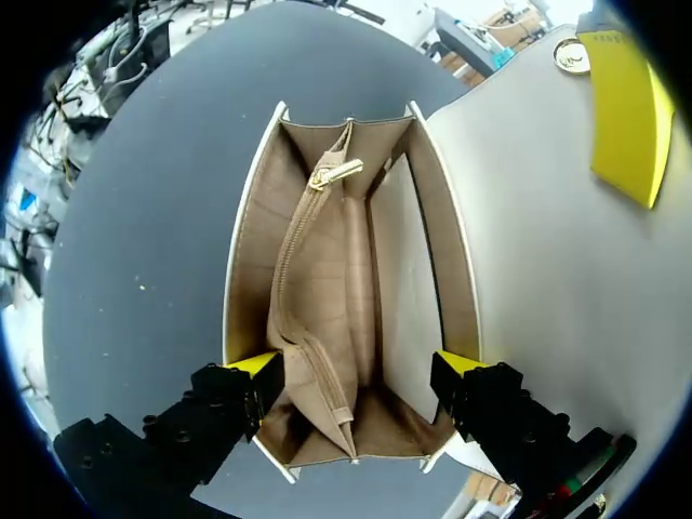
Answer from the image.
1. Less than 100 mm between the lens and pixel [200, 281]?
[A] Yes [B] No
[B]
2. Find the depth of pixel [211, 225].
[A] 43 mm [B] 160 mm [C] 82 mm [D] 22 mm
[B]
3. Camera distance of pixel [184, 156]?
[A] 73 mm [B] 149 mm
[B]
4. pixel [174, 162] vs pixel [319, 114], which is further away
[A] pixel [319, 114] [B] pixel [174, 162]
[A]
